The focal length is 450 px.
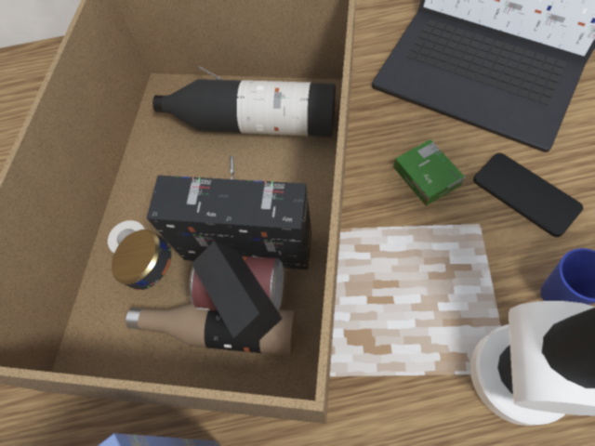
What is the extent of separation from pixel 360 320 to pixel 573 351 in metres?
0.283

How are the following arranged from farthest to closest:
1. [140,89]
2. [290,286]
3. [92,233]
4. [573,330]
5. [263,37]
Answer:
[140,89] > [263,37] > [92,233] > [290,286] > [573,330]

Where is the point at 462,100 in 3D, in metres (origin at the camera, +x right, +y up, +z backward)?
(0.290, 0.215, -0.797)

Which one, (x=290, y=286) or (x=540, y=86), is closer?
(x=290, y=286)

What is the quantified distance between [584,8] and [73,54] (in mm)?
831

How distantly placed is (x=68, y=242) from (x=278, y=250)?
0.312 meters

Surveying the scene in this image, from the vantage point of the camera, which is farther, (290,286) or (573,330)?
(290,286)

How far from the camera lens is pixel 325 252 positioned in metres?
0.697

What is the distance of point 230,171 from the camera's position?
77.5 centimetres

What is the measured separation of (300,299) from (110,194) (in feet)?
1.230

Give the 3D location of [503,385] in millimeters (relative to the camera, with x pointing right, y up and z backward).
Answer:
(256, -202, -564)

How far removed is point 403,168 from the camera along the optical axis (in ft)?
2.382

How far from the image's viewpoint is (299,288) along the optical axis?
67.4cm

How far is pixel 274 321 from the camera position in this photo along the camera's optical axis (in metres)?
0.499

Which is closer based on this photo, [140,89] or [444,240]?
[444,240]

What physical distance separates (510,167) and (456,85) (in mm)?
185

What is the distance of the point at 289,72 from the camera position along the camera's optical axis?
850mm

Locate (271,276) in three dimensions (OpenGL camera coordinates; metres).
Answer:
(-0.033, -0.066, -0.562)

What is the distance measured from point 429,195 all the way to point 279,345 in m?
0.323

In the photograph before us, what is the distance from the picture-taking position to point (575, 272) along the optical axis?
0.627 m

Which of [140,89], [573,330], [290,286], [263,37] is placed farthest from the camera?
[140,89]

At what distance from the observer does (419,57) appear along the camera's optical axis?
33.40 inches

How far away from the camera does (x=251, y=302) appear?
1.560ft
